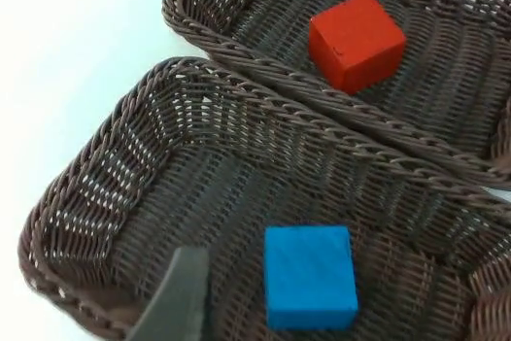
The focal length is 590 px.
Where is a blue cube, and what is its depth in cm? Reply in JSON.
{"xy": [309, 265], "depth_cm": 34.5}
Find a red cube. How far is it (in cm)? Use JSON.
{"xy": [357, 44], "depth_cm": 41.8}
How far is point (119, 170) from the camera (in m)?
0.413
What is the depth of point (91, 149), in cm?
39.5
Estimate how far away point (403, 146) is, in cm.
37.9
